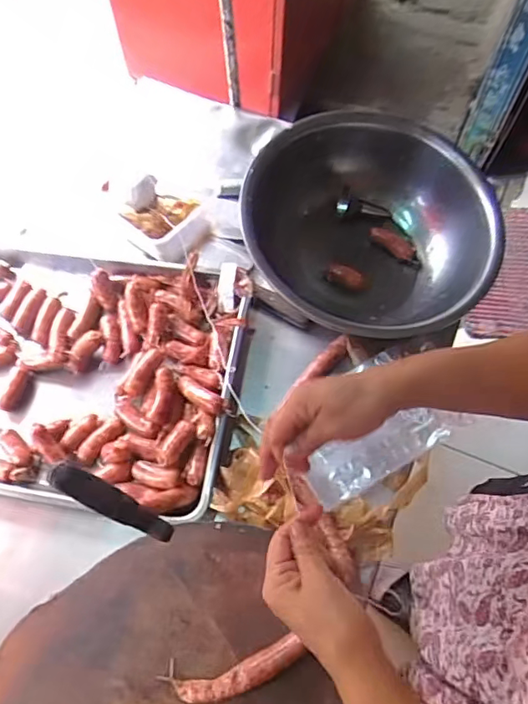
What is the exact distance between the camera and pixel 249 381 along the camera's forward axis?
0.79 meters

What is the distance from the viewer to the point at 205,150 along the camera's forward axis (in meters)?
0.98

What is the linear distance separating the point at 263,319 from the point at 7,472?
0.43 metres

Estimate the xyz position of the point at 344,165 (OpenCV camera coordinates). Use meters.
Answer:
(0.129, -0.297, 0.831)

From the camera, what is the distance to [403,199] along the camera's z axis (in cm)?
87.6

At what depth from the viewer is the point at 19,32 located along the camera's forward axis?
659 mm

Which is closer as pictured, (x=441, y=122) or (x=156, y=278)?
(x=156, y=278)

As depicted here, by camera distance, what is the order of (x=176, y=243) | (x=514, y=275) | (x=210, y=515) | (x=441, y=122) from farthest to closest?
(x=441, y=122) → (x=514, y=275) → (x=176, y=243) → (x=210, y=515)

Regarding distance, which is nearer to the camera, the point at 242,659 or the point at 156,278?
the point at 242,659

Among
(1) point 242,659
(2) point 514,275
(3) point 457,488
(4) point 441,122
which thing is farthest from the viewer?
(4) point 441,122

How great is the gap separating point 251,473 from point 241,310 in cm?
24.8

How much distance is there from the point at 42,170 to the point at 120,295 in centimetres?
27.7

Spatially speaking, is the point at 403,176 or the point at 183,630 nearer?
the point at 183,630

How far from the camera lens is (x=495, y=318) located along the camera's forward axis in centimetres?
154.2

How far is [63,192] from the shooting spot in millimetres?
942

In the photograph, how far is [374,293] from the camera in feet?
2.77

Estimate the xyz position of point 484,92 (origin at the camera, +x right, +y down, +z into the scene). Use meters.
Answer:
(0.673, -0.790, 1.584)

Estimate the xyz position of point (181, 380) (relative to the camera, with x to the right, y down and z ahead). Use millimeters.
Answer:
(-119, 42, 753)

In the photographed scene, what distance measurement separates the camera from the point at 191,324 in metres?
0.80

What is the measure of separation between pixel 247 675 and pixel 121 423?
36.6 cm

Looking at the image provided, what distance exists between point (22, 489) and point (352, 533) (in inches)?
17.43

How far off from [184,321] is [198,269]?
9.4 cm

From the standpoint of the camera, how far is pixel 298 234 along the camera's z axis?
0.89 m
